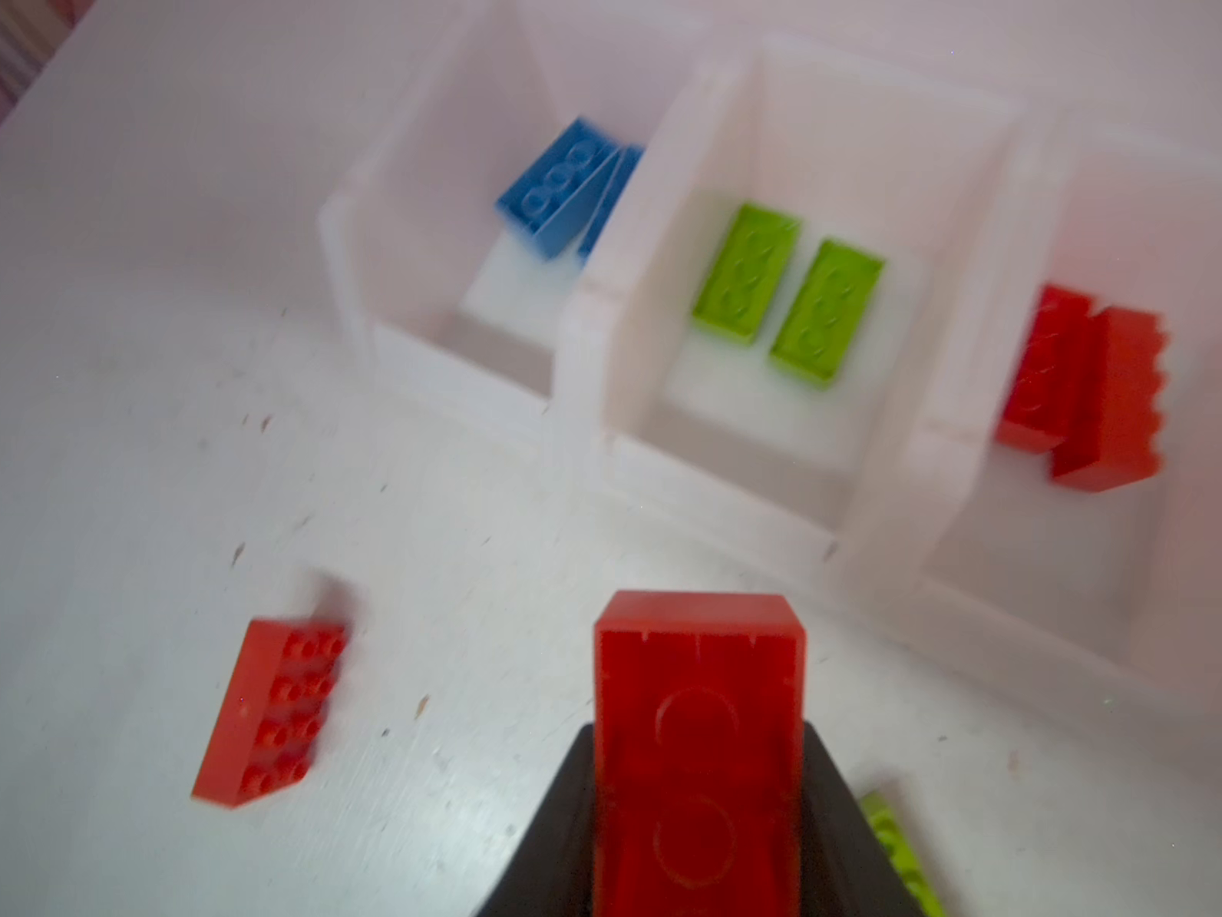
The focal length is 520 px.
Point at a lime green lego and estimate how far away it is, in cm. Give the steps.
Pixel: (756, 251)
Edge pixels: (720, 333), (772, 211)
Size in pixels = √((772 − 720)² + (333 − 211)²) = 133 px
True size ≈ 6.6 cm
Depth = focal length × true size / size in pixels = 520 × 6.6 / 133 = 25.8 cm
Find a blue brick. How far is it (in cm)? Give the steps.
Pixel: (546, 206)
Edge pixels: (520, 235), (611, 139)
Size in pixels = √((611 − 520)² + (235 − 139)²) = 132 px
True size ≈ 6.7 cm
Depth = focal length × true size / size in pixels = 520 × 6.7 / 132 = 26.4 cm
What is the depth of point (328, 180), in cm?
31.0
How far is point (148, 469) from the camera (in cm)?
27.4
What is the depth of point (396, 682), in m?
0.233
